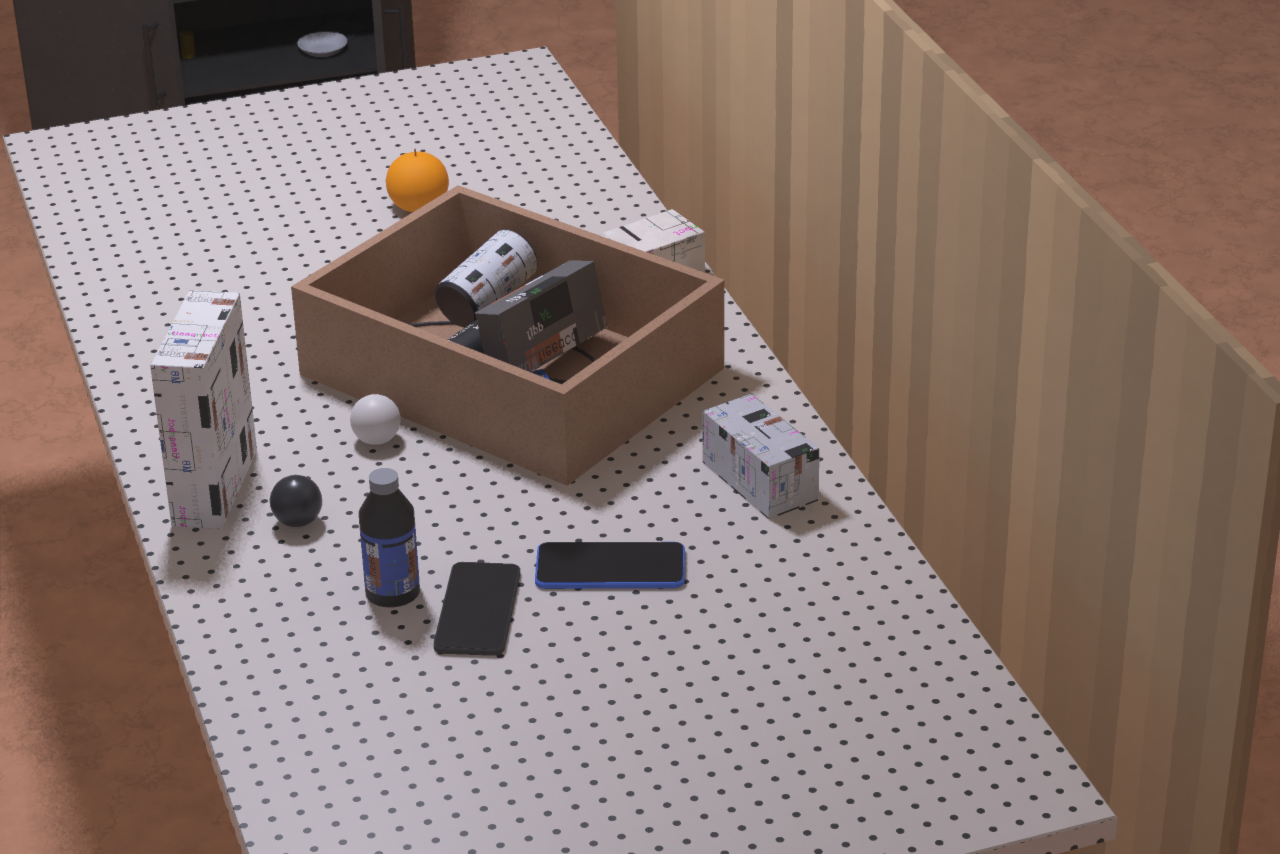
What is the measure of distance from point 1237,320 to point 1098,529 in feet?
6.381

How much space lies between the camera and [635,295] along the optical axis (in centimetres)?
331.8

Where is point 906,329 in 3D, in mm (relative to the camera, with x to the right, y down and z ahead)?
(304, -111, 3205)

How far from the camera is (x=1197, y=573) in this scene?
8.585 ft

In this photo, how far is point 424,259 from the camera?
11.187 ft

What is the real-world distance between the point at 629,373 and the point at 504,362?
0.144 m

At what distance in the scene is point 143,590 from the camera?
407.9 cm

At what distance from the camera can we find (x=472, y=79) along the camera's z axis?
3954mm

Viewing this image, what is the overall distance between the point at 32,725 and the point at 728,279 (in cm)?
112.4

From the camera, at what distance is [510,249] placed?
3.337m

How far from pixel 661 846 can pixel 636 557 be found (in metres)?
0.447

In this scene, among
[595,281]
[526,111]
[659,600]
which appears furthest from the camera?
[526,111]

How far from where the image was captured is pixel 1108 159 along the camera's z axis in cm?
514.1

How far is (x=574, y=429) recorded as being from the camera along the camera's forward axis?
307.7 centimetres

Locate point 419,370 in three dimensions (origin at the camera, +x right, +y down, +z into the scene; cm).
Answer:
(-24.9, -6.4, 316.8)

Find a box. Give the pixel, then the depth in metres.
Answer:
(761, 456), 3.019 metres

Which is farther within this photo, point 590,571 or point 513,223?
point 513,223

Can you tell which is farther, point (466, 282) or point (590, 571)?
point (466, 282)
